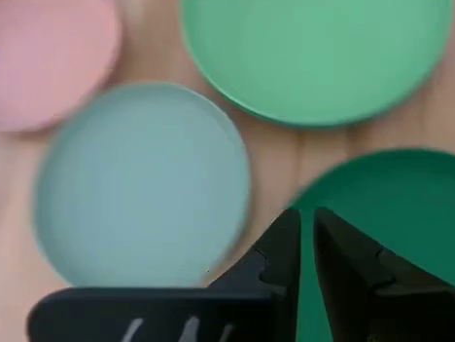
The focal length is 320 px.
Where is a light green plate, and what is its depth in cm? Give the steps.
Location: (142, 186)
Opposite edges: (37, 184), (248, 184)
Span in pixels = 248 - 37 = 211 px
Actual span: about 19.8 cm
Depth = focal length * actual span / span in pixels = 320 * 19.8 / 211 = 30.0 cm
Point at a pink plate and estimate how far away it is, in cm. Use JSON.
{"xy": [41, 36], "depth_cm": 35.6}
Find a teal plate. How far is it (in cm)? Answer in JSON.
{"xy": [440, 209], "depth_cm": 27.4}
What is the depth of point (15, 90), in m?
0.34
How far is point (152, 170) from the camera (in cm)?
31.2
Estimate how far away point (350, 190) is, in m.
0.28
